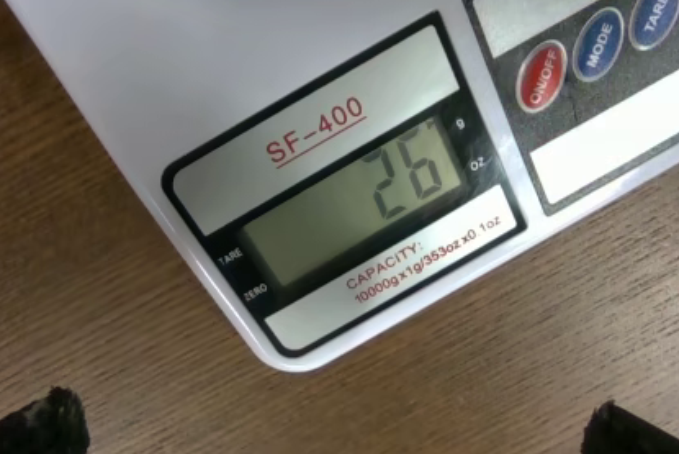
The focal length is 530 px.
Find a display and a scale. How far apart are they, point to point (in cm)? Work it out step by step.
Display: at (403, 176), depth ≈ 12.1 cm
Scale: at (370, 108), depth ≈ 11.4 cm
Gap in the image plane ≈ 1.6 cm
Depth gap = 12.1 − 11.4 = 0.7 cm
Total distance = √(gap in the image plane² + depth gap²) = √(1.6² + 0.7²) = 1.7 cm
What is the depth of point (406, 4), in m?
0.108
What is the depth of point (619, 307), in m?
0.157
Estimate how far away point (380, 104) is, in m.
0.114
